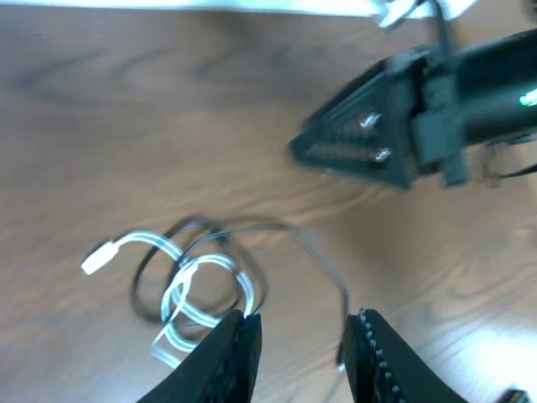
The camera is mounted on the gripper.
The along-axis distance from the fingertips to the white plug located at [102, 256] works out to 24.1 cm.
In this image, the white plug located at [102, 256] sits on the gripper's left.
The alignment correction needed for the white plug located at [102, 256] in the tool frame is 21.0 cm to the left and 14.4 cm down.
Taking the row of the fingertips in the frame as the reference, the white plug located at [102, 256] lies above it.
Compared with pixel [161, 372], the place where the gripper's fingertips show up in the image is higher.
